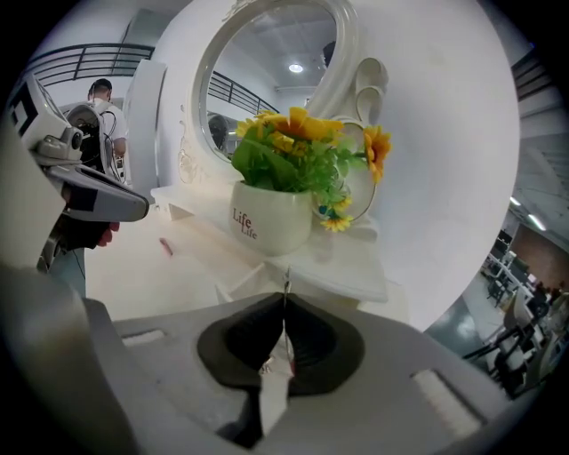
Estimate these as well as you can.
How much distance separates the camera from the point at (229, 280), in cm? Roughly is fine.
22 cm or so.
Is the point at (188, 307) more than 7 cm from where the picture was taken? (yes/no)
Yes
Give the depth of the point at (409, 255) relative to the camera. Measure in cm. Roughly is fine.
21 cm or so.
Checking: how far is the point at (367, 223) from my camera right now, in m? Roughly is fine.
Maybe 0.22 m.
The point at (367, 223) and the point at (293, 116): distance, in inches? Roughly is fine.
I'd say 8 in.
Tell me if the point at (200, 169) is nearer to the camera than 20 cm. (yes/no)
No
